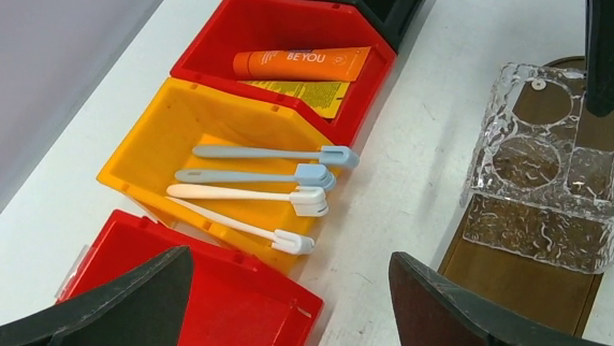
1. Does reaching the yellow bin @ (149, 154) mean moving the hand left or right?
Going by the photo, left.
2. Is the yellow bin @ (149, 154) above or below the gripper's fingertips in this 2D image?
The yellow bin @ (149, 154) appears above the gripper's fingertips in the 2D image.
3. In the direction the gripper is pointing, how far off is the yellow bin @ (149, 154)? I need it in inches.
Looks like 8.2 in.
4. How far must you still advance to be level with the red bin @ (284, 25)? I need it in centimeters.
Around 33.8 cm forward.
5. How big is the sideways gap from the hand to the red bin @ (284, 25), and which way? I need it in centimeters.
1.8 cm left or so.
